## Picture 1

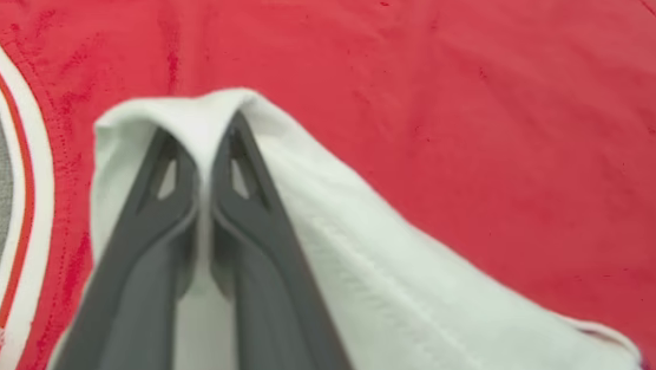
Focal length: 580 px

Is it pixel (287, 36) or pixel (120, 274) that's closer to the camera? pixel (120, 274)
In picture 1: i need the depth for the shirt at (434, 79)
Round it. 30 cm
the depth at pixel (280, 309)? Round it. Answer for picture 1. 7 cm
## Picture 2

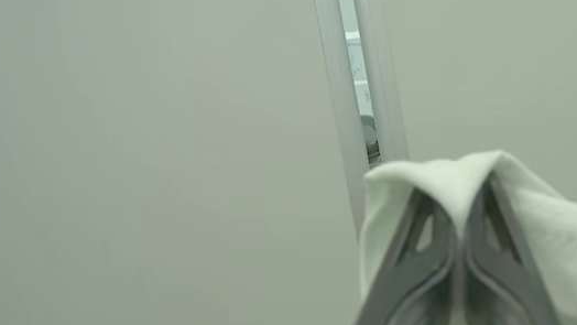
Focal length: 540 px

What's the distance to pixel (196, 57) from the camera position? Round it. 70 cm
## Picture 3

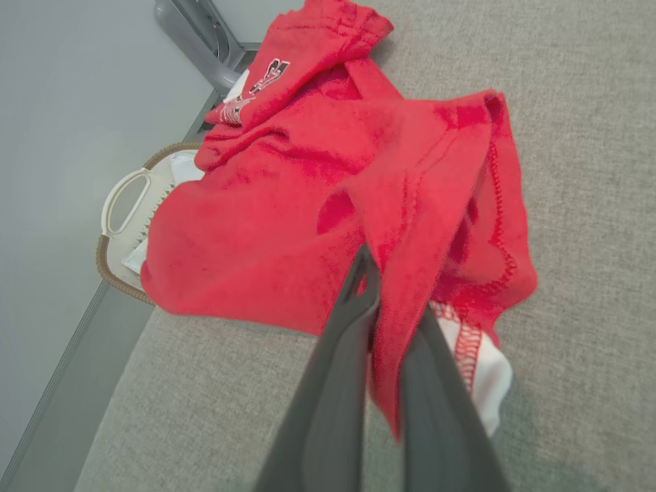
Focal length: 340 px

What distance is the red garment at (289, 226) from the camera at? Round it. 17 cm
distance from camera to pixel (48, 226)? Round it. 50 cm
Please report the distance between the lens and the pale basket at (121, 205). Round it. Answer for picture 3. 49 cm
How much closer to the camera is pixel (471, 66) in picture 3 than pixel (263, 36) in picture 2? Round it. 54 cm
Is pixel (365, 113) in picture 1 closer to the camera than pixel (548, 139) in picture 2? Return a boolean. true
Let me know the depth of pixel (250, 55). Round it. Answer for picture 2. 70 cm
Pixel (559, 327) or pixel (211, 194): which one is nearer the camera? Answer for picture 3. pixel (559, 327)
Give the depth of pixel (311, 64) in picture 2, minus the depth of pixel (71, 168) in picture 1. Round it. 50 cm
